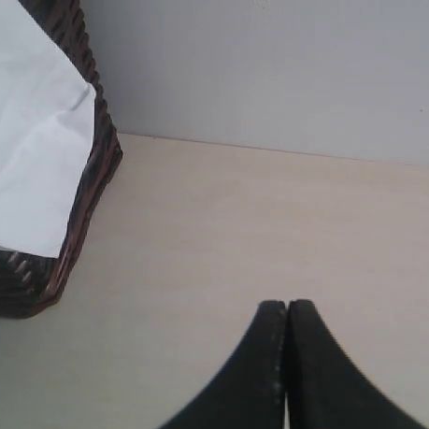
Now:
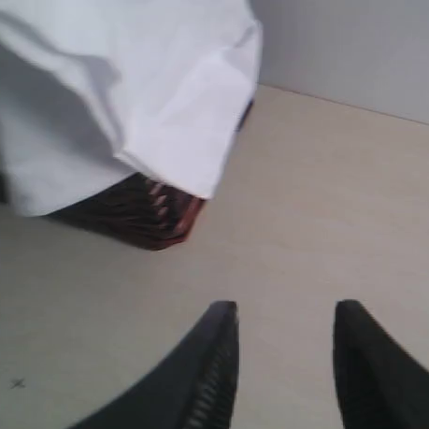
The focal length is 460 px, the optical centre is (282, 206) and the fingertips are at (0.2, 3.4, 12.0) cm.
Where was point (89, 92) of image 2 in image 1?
out of view
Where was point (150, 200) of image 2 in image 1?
[10, 268]
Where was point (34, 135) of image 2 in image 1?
out of view
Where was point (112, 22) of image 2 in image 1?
out of view
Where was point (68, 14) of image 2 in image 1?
out of view
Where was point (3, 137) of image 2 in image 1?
out of view
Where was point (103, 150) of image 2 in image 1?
out of view
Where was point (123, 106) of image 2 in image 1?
out of view
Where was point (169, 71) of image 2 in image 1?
out of view
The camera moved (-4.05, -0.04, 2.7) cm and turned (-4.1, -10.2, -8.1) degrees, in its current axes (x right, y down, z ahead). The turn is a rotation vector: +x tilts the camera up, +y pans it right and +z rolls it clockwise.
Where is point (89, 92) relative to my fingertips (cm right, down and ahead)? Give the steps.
Same point in image 1: out of view, so can't triangulate
Estimated depth ≈ 19.4 cm
Right of the camera = (x - centre x) × depth / focal length = (89 - 282) × 19.4 / 460 = -8.1 cm
Down from the camera = (y - centre y) × depth / focal length = (92 - 206) × 19.4 / 460 = -4.8 cm
Offset = (right, down, depth) - fingertips = (-8.1, -4.8, 19.4) - (0.2, 3.4, 12.0) = (-8.3, -8.2, 7.4) cm
Between the fingers? no
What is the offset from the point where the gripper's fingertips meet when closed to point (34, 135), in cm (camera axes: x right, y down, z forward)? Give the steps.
Same point in image 1: out of view, so can't triangulate
Estimated depth ≈ 21.9 cm
Right of the camera = (x - centre x) × depth / focal length = (34 - 282) × 21.9 / 460 = -11.8 cm
Down from the camera = (y - centre y) × depth / focal length = (135 - 206) × 21.9 / 460 = -3.4 cm
Offset = (right, down, depth) - fingertips = (-11.8, -3.4, 21.9) - (0.2, 3.4, 12.0) = (-12.0, -6.8, 9.9) cm
Between the fingers? no
